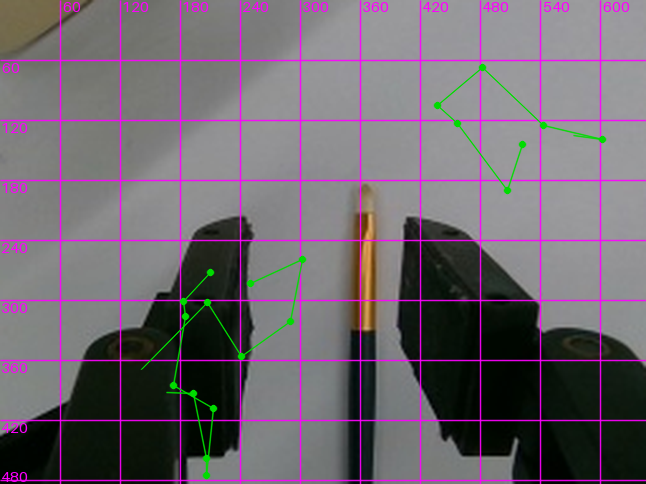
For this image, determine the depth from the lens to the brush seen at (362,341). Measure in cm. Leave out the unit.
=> 16.4
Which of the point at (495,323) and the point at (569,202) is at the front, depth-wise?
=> point at (495,323)
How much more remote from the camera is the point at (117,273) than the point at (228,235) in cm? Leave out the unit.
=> 6.1
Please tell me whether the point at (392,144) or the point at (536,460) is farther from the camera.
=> point at (392,144)
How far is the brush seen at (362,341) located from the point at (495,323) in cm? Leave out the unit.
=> 9.0
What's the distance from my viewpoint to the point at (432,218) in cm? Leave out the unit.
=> 17.3
